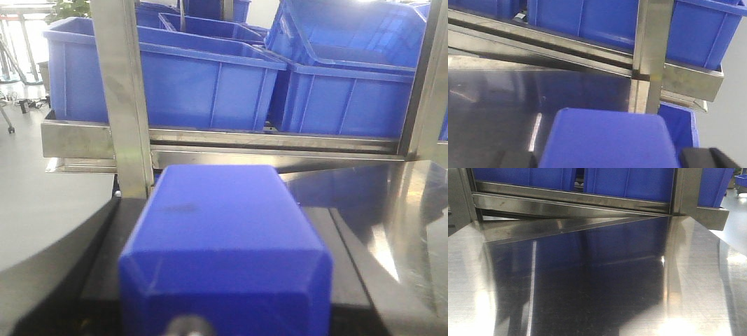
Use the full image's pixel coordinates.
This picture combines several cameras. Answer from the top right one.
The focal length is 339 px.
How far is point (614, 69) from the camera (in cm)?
73.3
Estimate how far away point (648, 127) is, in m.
0.111
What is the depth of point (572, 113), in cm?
11.8
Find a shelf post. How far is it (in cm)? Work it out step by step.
Position in the image: (658, 14)
Endpoints: (638, 16), (671, 20)
Apparent size = sqrt((671 - 638)^2 + (20 - 16)^2) = 33 px
Physical size ≈ 6.2 cm
Distance = focal length * physical size / apparent size = 339 * 6.2 / 33 = 63.7 cm
